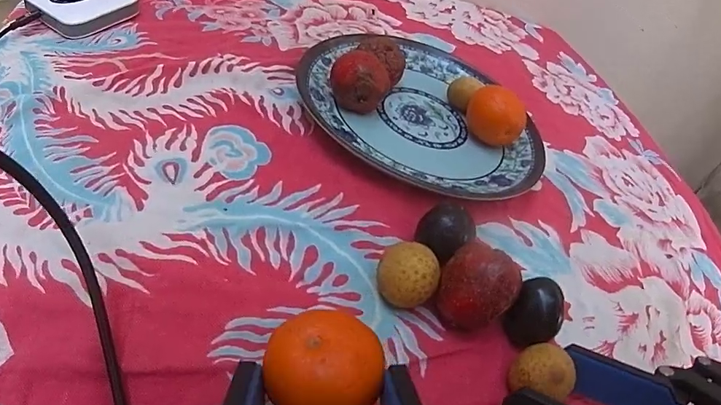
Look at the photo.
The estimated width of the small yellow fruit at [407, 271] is 0.023 meters.
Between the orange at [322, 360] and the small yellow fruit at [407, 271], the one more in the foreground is the orange.
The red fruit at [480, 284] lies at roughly 0.149 meters from the camera.
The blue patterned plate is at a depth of 0.229 meters.
